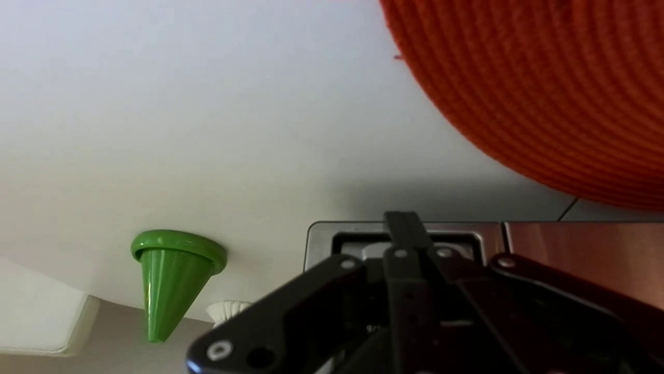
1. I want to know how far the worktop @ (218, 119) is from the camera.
16.2 cm
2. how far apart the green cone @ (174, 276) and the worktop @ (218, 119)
15.4 cm
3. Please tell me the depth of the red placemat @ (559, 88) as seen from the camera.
13.1 cm
